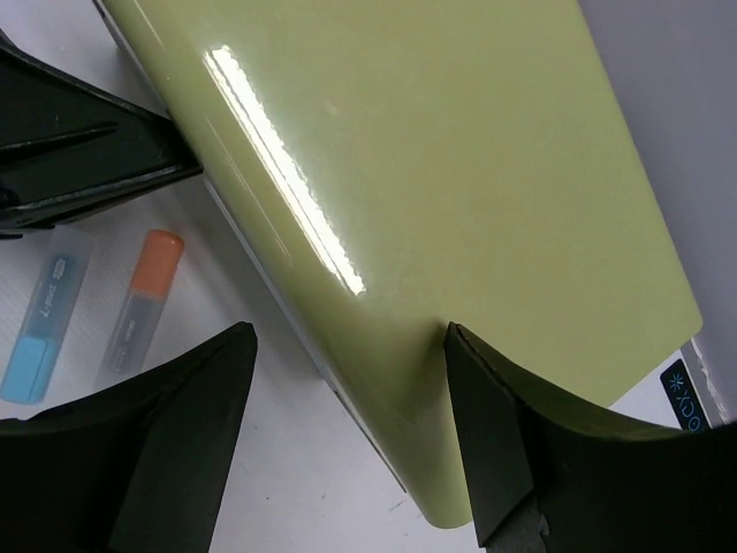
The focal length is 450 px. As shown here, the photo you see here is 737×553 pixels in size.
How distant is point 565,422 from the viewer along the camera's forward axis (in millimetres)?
72

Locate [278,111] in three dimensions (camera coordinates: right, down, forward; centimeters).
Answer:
(-2.7, -5.1, 13.3)

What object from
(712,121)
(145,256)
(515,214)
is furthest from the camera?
(712,121)

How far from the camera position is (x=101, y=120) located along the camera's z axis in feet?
0.566

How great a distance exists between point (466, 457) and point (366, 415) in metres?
0.043

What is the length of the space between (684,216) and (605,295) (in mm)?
327

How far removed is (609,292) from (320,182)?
0.383 ft

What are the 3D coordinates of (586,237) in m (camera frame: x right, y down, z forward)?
(0.081, -0.017, 0.166)

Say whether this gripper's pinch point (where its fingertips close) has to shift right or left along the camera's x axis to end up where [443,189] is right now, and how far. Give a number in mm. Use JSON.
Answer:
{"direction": "right", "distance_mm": 31}

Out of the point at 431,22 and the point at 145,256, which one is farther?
the point at 145,256

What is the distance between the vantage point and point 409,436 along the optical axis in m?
0.153

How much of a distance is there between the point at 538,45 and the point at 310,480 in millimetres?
331

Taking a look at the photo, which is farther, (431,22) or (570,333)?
(570,333)

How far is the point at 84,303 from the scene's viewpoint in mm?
303

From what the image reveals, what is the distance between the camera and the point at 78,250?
0.298m

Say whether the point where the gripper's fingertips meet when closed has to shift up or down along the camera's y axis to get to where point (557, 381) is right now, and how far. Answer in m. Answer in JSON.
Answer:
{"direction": "down", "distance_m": 0.020}

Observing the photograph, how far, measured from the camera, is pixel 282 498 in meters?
0.352

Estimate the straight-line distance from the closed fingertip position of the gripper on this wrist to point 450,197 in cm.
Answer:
5.6

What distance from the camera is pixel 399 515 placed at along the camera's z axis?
0.383 metres

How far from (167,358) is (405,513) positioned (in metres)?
0.236

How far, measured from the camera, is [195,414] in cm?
10.0

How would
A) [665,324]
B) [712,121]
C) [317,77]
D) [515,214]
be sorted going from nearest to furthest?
[317,77] < [515,214] < [665,324] < [712,121]

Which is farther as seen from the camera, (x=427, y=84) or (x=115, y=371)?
(x=115, y=371)

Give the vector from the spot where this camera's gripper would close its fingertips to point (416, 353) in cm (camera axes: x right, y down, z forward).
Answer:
(2.2, 0.7, 0.1)

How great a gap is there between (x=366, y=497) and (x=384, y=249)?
0.296 metres

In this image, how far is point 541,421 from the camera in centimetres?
7.3

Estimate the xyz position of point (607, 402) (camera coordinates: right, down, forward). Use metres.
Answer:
(0.093, 0.046, 0.174)
